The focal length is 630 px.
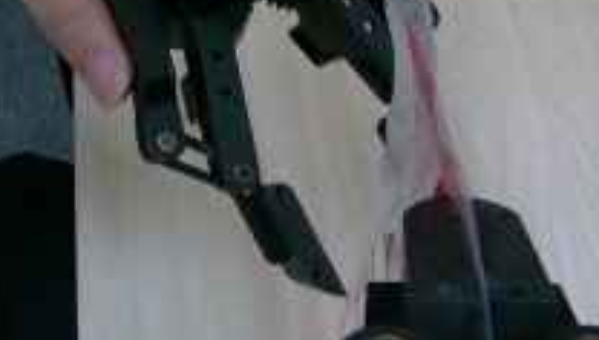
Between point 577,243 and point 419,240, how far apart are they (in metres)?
0.280

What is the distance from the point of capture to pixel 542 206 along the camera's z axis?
1.127 ft

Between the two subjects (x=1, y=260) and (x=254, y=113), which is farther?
(x=1, y=260)

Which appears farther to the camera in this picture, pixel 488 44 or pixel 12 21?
pixel 12 21

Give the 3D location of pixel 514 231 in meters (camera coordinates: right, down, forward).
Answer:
(0.032, 0.009, 0.090)

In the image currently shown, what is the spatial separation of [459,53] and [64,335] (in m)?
0.304

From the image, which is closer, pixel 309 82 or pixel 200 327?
pixel 200 327

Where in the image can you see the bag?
(419, 82)

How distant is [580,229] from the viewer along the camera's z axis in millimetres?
335

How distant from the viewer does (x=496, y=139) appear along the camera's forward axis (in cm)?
36.6

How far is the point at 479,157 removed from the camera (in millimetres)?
361

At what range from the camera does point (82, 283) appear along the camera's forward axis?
13.72 inches

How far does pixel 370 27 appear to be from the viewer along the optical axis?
0.206 metres

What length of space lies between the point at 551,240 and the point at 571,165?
51mm

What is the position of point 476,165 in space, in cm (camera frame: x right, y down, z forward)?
(10.5, -0.3, 36.0)

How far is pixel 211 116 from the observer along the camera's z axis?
0.185m

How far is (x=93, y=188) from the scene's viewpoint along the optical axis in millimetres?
374
